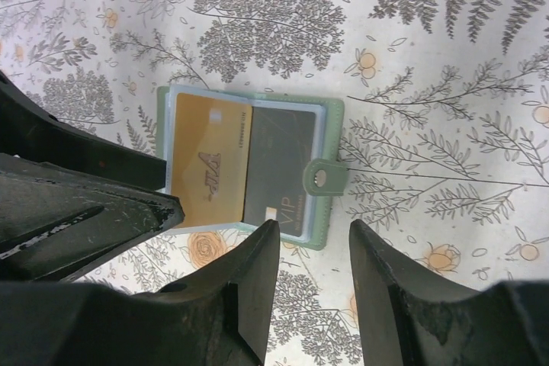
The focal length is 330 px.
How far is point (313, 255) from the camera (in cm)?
23.7
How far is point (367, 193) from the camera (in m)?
0.218
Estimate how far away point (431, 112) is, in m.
0.199
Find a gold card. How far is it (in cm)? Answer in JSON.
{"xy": [212, 125], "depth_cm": 22.4}
